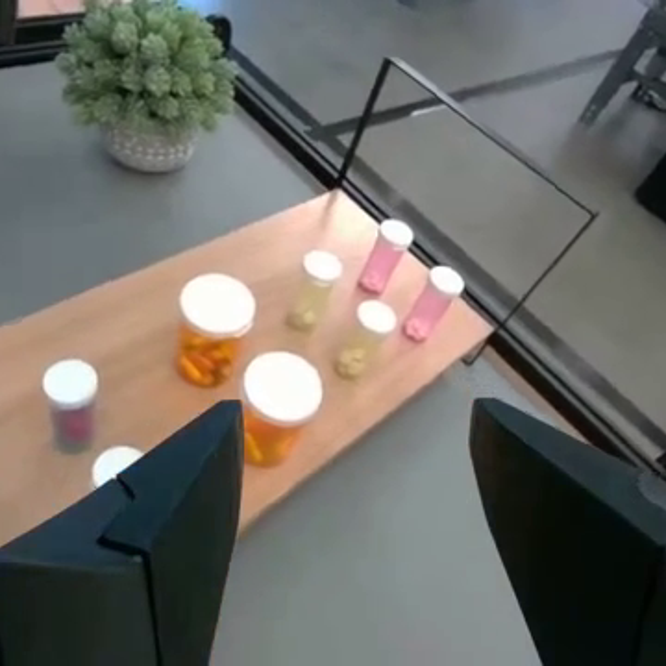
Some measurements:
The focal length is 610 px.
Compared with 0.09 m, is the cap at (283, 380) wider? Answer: no
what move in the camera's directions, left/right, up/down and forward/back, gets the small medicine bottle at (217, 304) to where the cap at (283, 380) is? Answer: 0.041 m right, 0.044 m down, 0.017 m back
